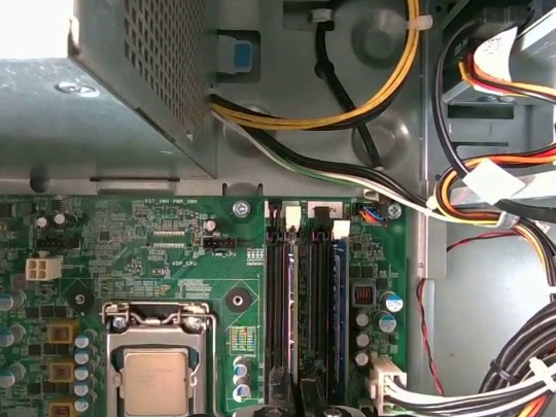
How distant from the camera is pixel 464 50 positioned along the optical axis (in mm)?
156

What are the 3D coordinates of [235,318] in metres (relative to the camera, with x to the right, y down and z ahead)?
(-0.020, 0.052, 0.191)

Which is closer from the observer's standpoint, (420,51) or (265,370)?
(265,370)

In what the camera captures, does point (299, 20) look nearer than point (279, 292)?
No

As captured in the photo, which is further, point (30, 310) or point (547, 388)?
point (30, 310)

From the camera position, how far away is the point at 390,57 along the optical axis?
0.21m

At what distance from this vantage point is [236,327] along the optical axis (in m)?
0.19

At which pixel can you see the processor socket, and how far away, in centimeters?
(155, 370), 18.4 centimeters

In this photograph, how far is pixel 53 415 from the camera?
183 mm

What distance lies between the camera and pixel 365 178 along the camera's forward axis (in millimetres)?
192

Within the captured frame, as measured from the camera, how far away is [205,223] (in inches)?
7.35

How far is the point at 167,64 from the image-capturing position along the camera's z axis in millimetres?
104

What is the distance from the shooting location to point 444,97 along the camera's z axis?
0.661 feet

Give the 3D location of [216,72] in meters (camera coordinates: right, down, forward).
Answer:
(-0.030, -0.067, 0.202)

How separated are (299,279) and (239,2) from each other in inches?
5.53

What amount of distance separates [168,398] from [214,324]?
0.04 metres

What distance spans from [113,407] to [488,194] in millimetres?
181

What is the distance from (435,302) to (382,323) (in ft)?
0.13
